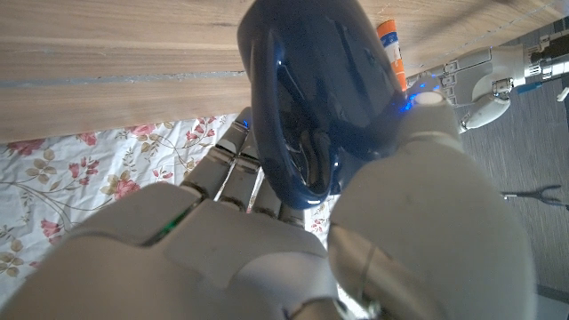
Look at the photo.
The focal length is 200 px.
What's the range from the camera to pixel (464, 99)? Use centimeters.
38
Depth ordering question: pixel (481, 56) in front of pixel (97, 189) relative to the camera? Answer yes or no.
yes
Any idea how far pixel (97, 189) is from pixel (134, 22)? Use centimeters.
44
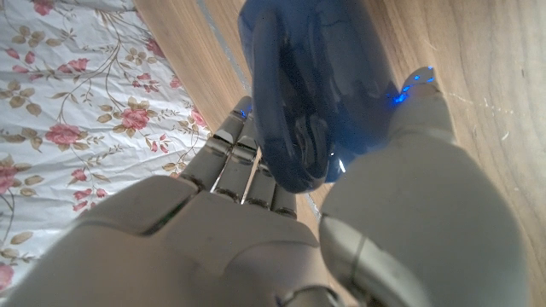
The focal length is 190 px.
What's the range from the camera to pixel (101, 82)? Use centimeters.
45
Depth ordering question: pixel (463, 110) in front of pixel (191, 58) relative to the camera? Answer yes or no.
yes
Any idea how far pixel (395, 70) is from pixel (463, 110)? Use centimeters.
7
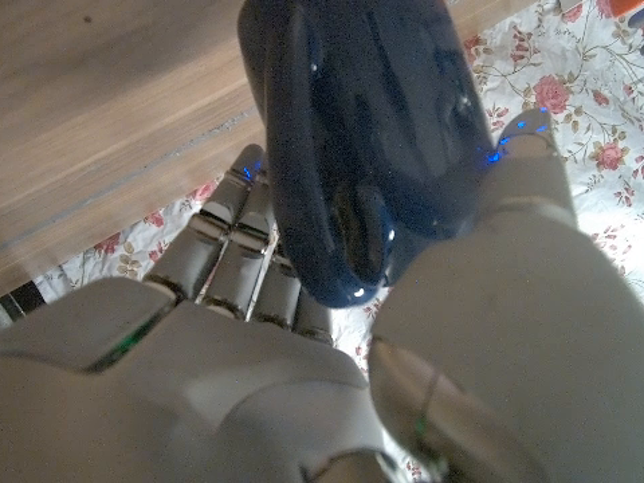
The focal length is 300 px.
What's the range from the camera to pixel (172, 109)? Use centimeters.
24
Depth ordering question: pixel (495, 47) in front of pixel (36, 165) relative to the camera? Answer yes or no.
no
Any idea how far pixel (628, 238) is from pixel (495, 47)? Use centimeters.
48
